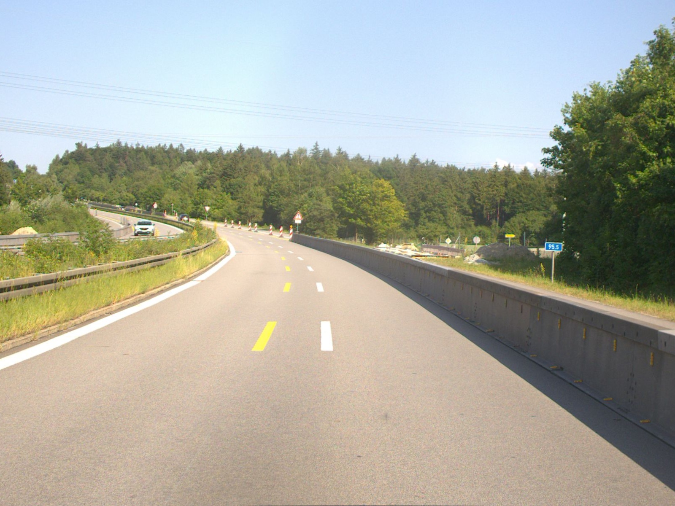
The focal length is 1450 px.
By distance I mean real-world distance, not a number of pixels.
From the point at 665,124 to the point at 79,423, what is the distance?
38063mm

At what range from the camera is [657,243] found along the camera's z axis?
4959 cm

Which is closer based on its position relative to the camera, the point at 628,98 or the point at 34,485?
the point at 34,485

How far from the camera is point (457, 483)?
8.79 metres

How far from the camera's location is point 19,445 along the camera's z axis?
10.2 meters

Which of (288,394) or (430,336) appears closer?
(288,394)

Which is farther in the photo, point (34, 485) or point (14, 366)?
point (14, 366)

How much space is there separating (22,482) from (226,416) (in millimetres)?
3322

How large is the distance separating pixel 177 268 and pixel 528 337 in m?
24.6

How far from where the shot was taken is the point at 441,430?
11.2 m

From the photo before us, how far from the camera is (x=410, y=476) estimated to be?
8941mm

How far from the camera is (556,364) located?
16101mm

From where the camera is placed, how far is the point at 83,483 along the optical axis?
8.68 metres

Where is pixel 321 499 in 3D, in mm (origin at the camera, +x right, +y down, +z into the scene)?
(-93, 1403, 8281)

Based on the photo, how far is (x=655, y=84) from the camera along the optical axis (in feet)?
189

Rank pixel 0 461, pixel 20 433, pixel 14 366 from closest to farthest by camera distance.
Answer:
pixel 0 461
pixel 20 433
pixel 14 366

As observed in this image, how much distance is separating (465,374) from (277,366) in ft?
7.23

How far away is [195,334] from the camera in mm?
20975

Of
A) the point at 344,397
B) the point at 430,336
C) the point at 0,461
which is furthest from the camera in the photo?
the point at 430,336

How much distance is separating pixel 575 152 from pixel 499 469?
6105cm

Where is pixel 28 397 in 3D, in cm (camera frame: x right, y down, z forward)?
(-280, 130, 1314)

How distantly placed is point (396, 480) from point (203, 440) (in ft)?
6.68

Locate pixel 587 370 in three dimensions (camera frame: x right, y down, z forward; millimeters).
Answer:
(2521, 1177, 14564)
